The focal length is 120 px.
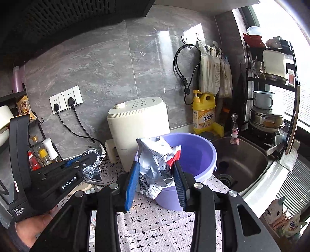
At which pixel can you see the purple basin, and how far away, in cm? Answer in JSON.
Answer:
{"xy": [201, 153], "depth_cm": 32.1}

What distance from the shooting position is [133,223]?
267mm

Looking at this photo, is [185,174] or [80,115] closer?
[185,174]

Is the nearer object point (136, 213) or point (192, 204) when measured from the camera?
point (192, 204)

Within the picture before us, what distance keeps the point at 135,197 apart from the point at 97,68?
21.40 inches

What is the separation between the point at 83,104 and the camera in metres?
0.47

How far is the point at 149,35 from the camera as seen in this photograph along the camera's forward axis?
43.0 centimetres

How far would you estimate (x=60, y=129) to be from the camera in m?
0.47

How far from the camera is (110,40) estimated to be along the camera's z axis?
390 millimetres

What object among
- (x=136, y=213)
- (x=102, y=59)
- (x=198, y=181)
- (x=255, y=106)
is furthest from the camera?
(x=255, y=106)

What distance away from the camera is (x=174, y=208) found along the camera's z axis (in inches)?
10.77

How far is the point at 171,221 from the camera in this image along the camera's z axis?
0.26 metres

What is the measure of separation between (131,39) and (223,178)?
2.697 feet

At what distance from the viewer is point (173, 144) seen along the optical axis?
36.7 cm

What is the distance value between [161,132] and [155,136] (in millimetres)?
23

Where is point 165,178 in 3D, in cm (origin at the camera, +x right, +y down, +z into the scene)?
(1.1, 4.6, 11.5)

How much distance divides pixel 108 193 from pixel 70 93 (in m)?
0.54

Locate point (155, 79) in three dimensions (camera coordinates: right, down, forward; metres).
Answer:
(0.003, -0.253, 0.531)
